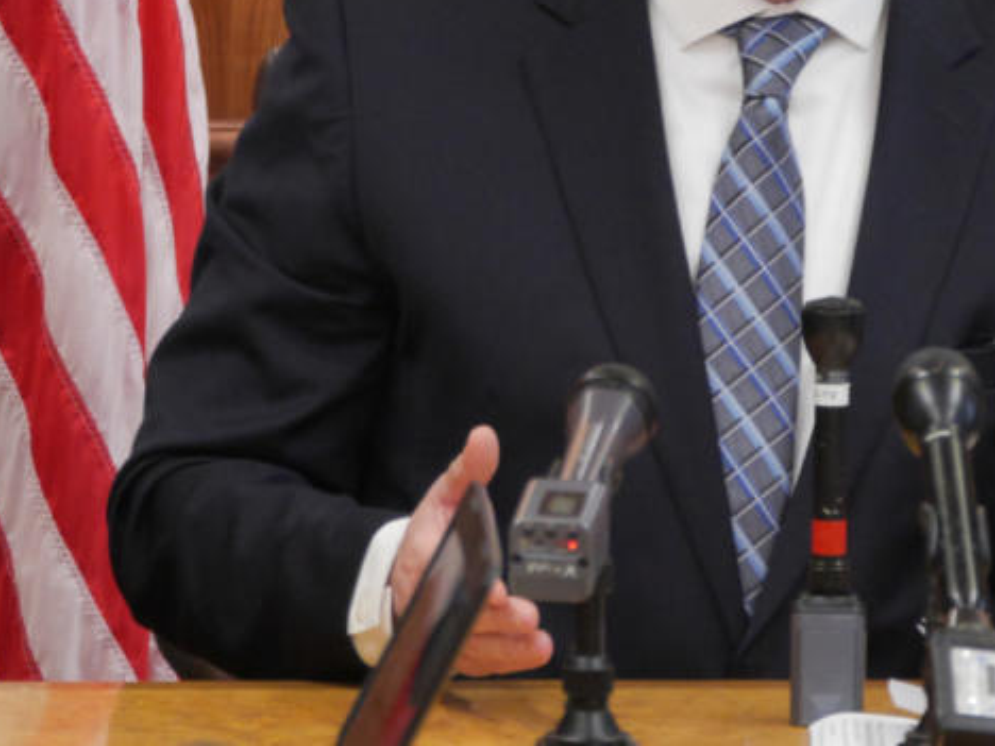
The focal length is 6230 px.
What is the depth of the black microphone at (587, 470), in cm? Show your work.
Opposite edges: (613, 364), (541, 604)
Real size parallel to the image plane ≈ 11.4 cm
Size in the image = √((613 - 541)² + (604 - 364)²) = 251 px
Depth = focal length · real size / size in the image = 6230 · 11.4 / 251 = 283.0 cm
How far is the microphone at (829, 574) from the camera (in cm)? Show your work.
Opposite edges: (829, 296), (829, 715)
Real size parallel to the image plane ≈ 20.2 cm
Size in the image = 715 - 296 = 419 px
Depth = focal length · real size / size in the image = 6230 · 20.2 / 419 = 300.3 cm
